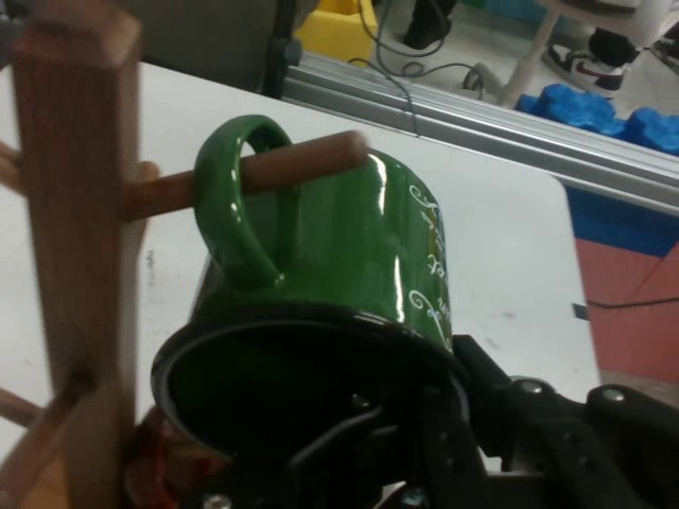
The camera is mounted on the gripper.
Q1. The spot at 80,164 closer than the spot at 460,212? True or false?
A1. True

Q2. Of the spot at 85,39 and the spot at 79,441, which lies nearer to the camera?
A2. The spot at 85,39, I think.

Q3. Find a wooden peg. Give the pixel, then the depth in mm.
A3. 308,161, 152 millimetres

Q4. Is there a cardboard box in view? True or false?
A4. False

